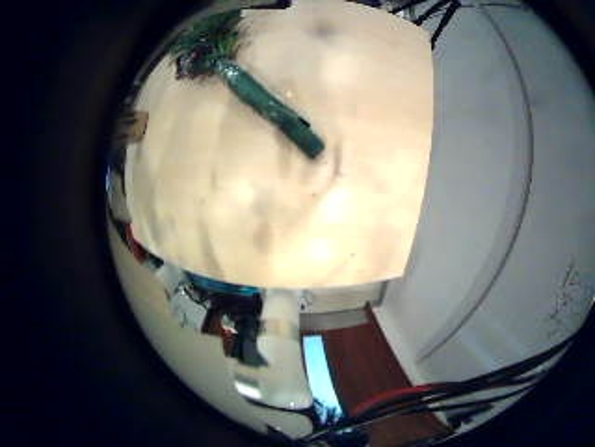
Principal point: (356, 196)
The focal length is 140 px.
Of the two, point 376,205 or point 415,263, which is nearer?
point 376,205

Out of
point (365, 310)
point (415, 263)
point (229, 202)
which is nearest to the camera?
point (229, 202)

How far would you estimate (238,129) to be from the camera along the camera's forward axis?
0.19 meters

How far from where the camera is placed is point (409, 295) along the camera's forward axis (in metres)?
0.93

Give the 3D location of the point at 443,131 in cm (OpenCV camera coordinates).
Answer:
(52.9, -40.4, 72.8)

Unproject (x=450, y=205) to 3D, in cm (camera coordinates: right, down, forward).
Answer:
(52.7, 5.1, 70.0)

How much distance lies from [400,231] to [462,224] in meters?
0.54

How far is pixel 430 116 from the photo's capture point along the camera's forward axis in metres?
0.29

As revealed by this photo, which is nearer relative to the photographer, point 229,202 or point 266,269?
point 229,202

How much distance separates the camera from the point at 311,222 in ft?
0.87

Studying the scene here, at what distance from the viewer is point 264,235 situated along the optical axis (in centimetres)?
24.3

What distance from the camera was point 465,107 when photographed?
55.3 centimetres

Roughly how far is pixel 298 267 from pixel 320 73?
0.40 metres

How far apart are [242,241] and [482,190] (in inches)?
35.21

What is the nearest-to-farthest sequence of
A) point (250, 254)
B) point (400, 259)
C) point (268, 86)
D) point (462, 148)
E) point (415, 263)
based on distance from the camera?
point (268, 86)
point (250, 254)
point (400, 259)
point (462, 148)
point (415, 263)

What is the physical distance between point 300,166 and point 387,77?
0.864 ft

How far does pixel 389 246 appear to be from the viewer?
13.37 inches

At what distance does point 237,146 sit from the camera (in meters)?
0.19

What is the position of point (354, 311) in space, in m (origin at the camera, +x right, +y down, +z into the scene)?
(-0.044, 1.386, 1.378)

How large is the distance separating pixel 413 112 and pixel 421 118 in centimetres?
2.4

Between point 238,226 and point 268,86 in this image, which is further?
point 238,226

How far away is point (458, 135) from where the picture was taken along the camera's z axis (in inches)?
24.84

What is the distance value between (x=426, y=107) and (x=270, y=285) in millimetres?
578
